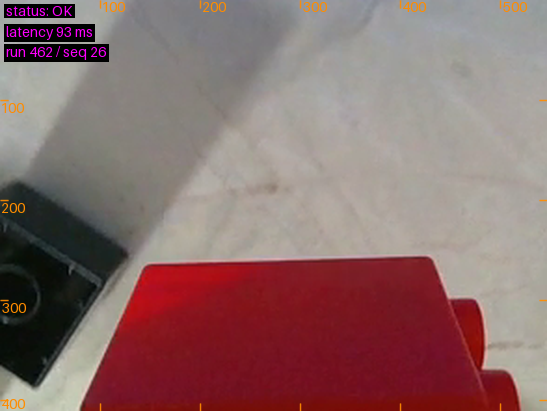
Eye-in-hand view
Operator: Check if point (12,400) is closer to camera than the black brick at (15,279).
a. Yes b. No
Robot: b
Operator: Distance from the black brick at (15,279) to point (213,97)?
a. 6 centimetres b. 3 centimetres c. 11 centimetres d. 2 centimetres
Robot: a
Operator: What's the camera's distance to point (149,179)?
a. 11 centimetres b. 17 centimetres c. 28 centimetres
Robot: b
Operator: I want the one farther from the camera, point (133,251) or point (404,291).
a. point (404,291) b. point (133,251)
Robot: b
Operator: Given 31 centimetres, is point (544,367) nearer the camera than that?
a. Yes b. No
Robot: a
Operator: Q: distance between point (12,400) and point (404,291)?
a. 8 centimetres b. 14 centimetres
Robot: b
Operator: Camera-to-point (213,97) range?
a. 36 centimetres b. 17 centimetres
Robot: b
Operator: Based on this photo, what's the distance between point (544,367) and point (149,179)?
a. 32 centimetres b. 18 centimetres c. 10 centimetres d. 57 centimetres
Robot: c
